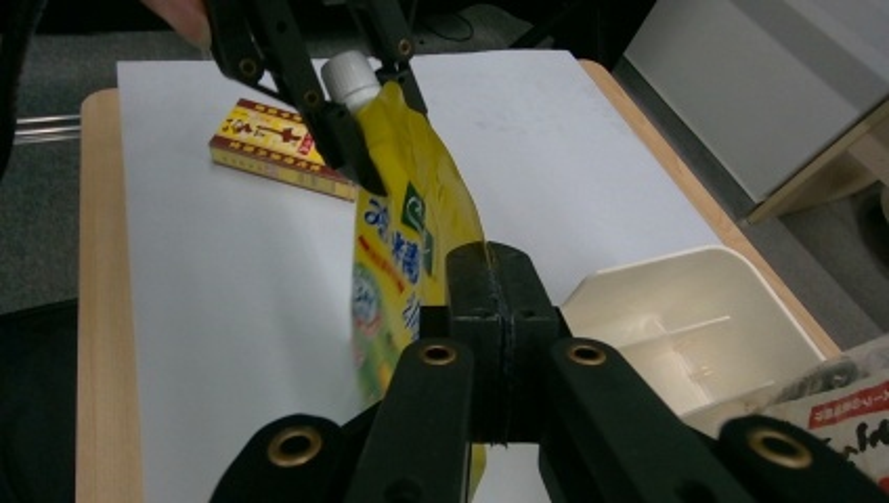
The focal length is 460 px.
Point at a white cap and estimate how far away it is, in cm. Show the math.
Location: (347, 72)
Edge pixels: (337, 55), (362, 105)
Size in the image = sqrt((362 - 337)**2 + (105 - 55)**2) = 56 px
True size ~ 2.2 cm
Distance = focal length * true size / size in the image = 460 * 2.2 / 56 = 18.1 cm
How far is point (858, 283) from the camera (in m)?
1.336
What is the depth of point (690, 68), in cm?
144.3
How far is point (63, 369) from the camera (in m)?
0.353
